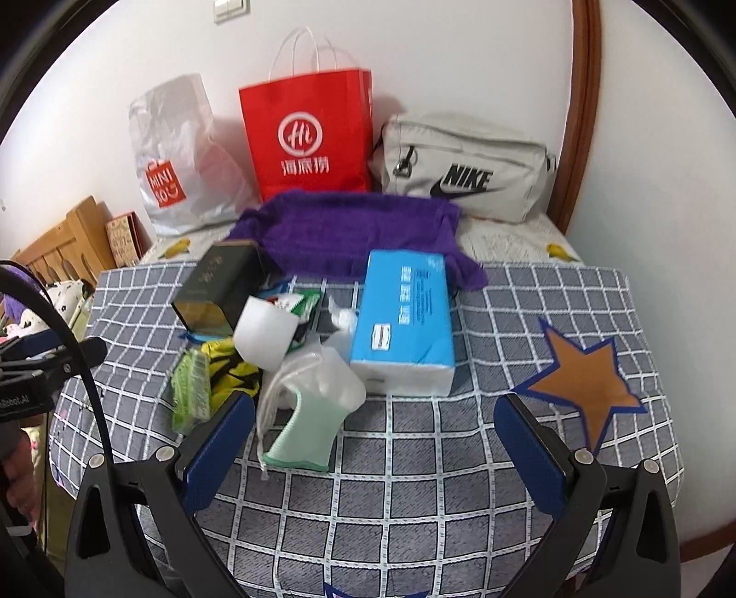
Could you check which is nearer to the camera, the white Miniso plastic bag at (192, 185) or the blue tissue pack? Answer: The blue tissue pack
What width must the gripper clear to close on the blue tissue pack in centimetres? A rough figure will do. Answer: Approximately 8 cm
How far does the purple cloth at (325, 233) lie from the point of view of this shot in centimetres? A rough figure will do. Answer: Approximately 46 cm
